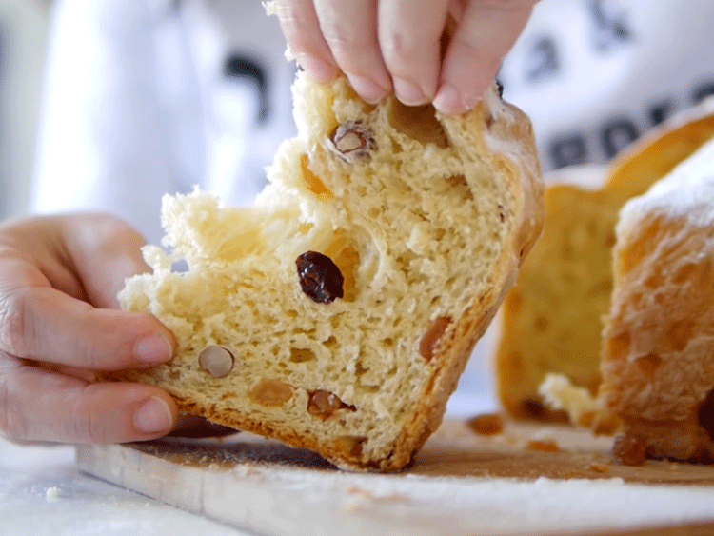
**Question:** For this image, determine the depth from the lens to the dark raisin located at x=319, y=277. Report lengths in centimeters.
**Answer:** 30.6 centimeters

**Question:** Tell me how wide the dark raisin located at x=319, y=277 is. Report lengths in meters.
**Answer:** 0.010 meters

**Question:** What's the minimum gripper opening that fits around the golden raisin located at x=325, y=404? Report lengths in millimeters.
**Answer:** 7 millimeters

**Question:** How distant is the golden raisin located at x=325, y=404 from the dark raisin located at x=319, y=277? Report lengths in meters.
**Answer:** 0.033 meters

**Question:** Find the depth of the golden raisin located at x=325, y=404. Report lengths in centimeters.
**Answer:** 31.3 centimeters

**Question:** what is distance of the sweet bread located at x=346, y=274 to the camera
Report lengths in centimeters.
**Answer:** 31.4 centimeters

